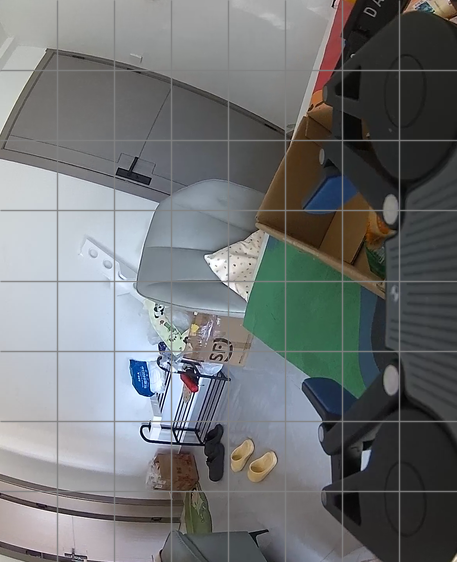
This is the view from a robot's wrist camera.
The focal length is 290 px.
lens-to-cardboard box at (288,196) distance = 0.33 m.
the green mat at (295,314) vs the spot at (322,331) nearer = The spot at (322,331).
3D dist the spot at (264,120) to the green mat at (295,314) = 1.98 m.
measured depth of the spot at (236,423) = 1.74 m.
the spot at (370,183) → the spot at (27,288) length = 2.01 m.
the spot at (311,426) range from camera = 1.20 m.
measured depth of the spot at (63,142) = 1.49 m.
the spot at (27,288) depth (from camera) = 1.57 m.
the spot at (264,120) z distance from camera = 1.92 m.
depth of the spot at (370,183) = 0.07 m.
